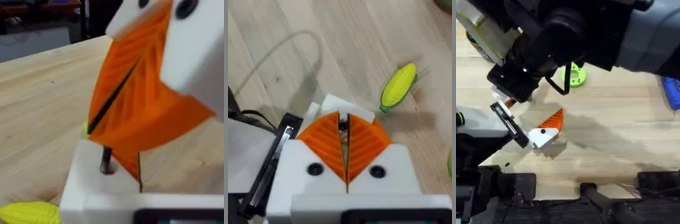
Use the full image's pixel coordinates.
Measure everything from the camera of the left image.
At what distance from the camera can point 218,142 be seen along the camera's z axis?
40.6 cm

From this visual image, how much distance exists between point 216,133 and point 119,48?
34.6 centimetres

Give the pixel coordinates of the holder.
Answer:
[87, 193]

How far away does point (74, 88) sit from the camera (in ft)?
1.74

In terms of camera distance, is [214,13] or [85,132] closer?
[214,13]

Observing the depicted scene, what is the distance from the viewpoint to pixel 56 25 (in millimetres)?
1657

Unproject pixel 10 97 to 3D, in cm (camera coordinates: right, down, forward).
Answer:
(-20.6, -3.0, 49.2)

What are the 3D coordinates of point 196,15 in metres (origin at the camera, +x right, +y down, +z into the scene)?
(0.033, -0.038, 0.085)

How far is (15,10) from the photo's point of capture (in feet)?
4.42

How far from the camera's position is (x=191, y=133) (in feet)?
1.38

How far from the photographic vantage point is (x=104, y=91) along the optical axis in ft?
0.49

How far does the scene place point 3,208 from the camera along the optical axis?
10.99 inches

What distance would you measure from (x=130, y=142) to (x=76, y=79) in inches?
18.38

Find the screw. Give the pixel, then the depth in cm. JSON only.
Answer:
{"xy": [107, 161], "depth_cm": 13.3}

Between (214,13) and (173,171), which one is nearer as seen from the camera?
(214,13)

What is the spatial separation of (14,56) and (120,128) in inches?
62.61

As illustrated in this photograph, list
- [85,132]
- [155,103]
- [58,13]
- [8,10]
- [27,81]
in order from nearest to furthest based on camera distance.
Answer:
[155,103] < [85,132] < [27,81] < [8,10] < [58,13]

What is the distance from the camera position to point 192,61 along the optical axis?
0.266 feet

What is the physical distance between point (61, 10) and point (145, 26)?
1.55m
